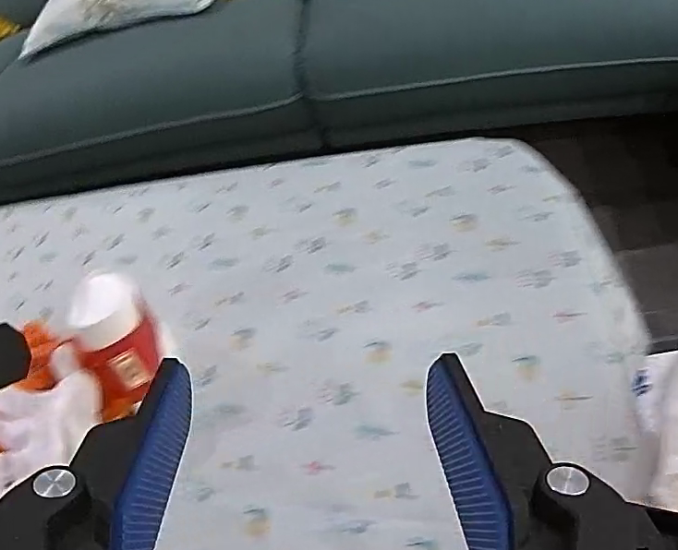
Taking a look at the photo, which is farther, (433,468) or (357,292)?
(357,292)

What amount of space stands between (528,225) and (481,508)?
366 mm

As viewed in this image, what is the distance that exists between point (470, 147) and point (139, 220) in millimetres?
314

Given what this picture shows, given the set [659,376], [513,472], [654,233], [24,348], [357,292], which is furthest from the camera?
[654,233]

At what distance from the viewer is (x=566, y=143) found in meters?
1.126

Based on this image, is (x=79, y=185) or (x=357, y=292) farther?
(x=79, y=185)

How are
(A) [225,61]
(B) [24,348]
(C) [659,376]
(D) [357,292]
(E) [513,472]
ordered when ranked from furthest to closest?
1. (A) [225,61]
2. (D) [357,292]
3. (C) [659,376]
4. (B) [24,348]
5. (E) [513,472]

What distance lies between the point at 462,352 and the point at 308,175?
230 millimetres

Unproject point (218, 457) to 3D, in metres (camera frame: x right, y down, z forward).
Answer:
(-0.074, 0.116, 0.344)

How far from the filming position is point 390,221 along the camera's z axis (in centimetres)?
45.6

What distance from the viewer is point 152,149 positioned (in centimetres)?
92.2

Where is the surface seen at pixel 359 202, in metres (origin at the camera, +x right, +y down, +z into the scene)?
(0.017, -0.060, 0.476)

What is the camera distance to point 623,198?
1.011 m

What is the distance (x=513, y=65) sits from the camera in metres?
0.804

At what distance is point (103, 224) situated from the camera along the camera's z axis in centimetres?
52.1

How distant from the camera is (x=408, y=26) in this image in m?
0.808

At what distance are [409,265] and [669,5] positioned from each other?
72.9 cm

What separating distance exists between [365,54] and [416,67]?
0.079m

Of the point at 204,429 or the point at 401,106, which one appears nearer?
the point at 204,429

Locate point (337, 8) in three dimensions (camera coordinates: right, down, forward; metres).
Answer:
(0.001, -0.432, 0.865)

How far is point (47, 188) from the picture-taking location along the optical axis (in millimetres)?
984

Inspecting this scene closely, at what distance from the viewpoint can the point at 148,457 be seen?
95 millimetres

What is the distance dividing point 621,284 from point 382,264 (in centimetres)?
18.4
